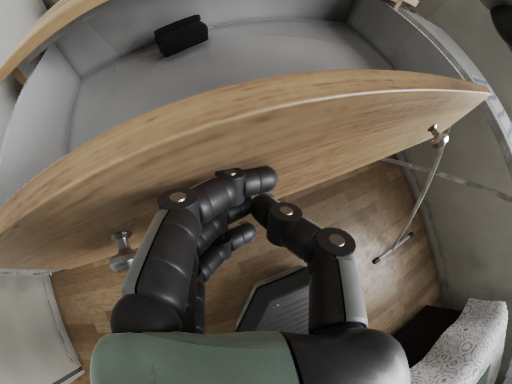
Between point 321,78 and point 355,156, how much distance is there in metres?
0.140

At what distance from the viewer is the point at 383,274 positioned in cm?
93.6

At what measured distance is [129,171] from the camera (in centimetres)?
6.8

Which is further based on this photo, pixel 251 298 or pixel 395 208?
pixel 395 208

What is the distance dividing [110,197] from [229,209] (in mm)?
68

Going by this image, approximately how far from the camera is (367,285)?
915 millimetres

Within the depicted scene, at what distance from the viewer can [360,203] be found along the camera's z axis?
3.430ft

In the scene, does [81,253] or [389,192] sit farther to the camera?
[389,192]

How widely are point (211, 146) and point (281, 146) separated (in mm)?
41

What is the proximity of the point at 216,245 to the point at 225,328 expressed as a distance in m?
0.959

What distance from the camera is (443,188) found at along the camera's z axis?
0.836 meters

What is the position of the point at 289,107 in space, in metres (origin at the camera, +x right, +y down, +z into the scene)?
(0.013, -0.032, 0.071)

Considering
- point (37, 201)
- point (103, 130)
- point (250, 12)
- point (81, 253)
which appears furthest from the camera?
point (250, 12)

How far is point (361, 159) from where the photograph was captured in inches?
8.69

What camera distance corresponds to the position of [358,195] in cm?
105.8

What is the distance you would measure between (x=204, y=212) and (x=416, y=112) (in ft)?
0.600

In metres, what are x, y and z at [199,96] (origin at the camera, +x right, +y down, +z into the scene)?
(-0.022, -0.037, 0.068)

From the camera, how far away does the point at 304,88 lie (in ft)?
0.239

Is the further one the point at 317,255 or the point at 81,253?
the point at 81,253

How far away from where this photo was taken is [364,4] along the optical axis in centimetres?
28.3

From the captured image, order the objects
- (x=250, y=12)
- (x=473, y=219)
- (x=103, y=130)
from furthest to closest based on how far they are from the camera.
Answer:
(x=473, y=219)
(x=250, y=12)
(x=103, y=130)

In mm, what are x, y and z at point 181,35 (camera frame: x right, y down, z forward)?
(-123, -259, 242)
